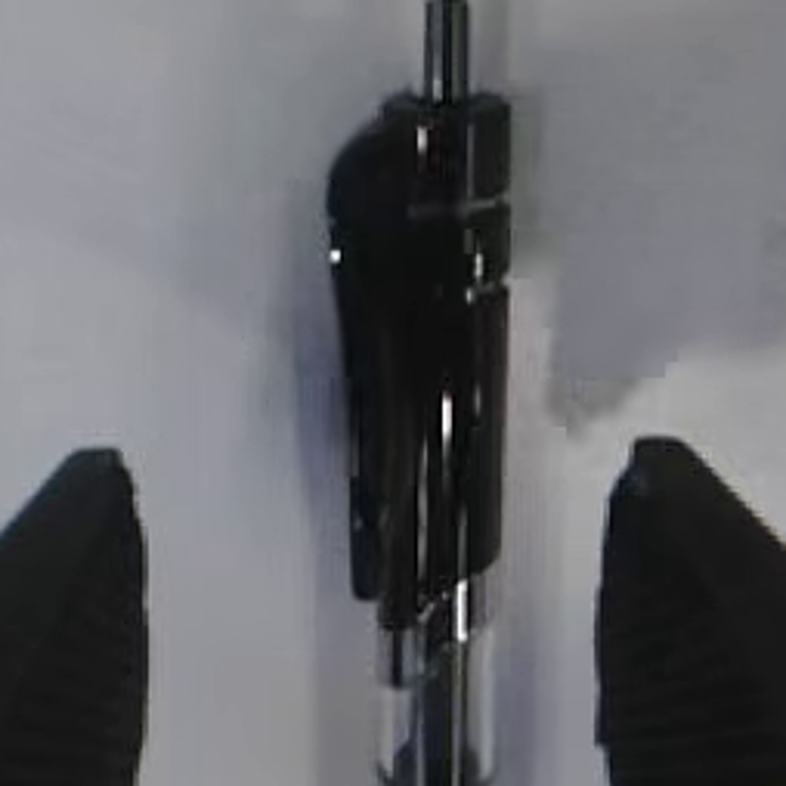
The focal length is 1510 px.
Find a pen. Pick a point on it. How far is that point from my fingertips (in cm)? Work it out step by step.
Where the fingertips would meet: pixel (360, 489), depth ≈ 12.1 cm
Pen: pixel (419, 221), depth ≈ 12.9 cm
Ahead = object depth - fingertip depth = 12.9 - 12.1 = 0.8 cm
Right of the fingertips ≈ 0.5 cm
Down from the fingertips ≈ -2.1 cm
Distance = √(ahead² + right² + down²) = √(0.8² + 0.5² + (-2.1)²) = 2.3 cm
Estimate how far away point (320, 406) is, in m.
0.143
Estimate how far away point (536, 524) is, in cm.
14.5
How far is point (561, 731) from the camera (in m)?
0.151
